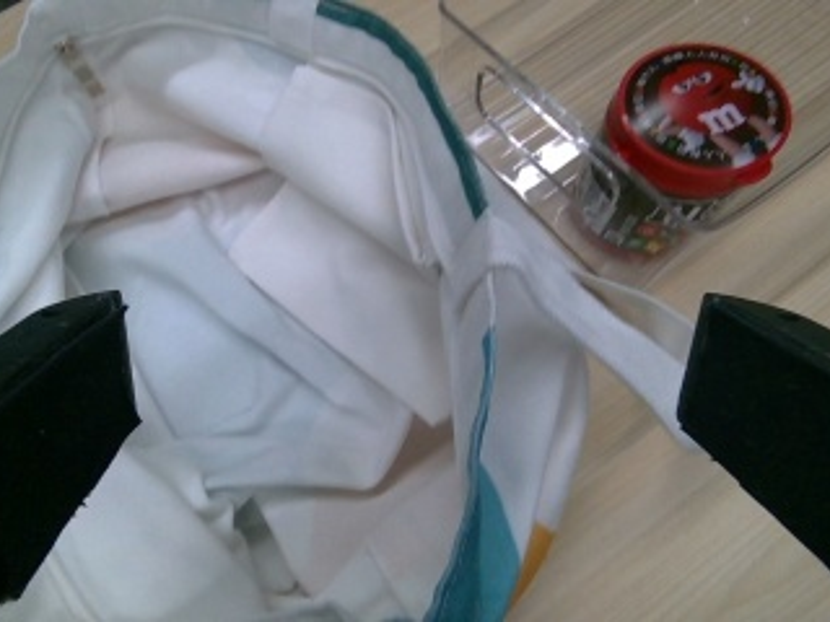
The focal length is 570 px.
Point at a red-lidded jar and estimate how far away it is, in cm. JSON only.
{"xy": [699, 112], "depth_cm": 21.5}
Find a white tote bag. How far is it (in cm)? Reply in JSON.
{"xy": [203, 159], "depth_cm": 29.7}
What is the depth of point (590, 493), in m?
0.248
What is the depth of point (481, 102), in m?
0.328
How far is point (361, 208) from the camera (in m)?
0.267
